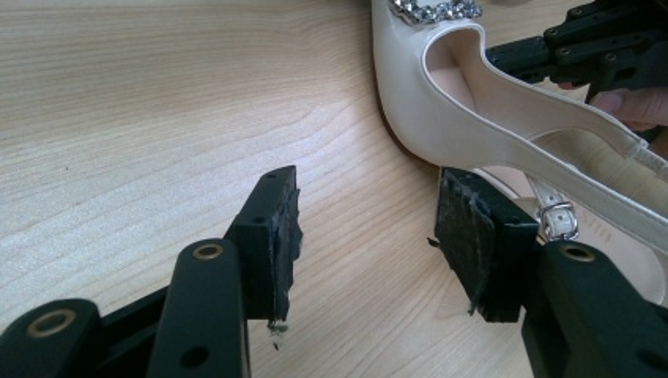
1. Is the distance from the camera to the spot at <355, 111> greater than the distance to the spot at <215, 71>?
yes
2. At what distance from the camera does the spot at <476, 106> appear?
~21.1 cm
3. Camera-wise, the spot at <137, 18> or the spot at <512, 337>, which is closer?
the spot at <137, 18>
